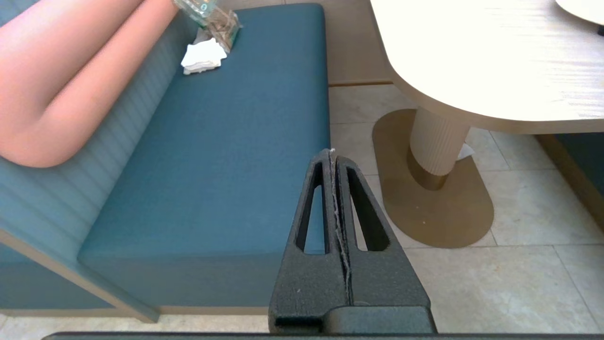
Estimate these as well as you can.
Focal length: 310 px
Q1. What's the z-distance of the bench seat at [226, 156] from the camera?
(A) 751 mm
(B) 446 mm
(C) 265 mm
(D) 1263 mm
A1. (A)

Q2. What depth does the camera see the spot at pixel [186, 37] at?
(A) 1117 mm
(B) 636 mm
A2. (A)

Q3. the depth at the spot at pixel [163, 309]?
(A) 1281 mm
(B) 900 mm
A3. (B)

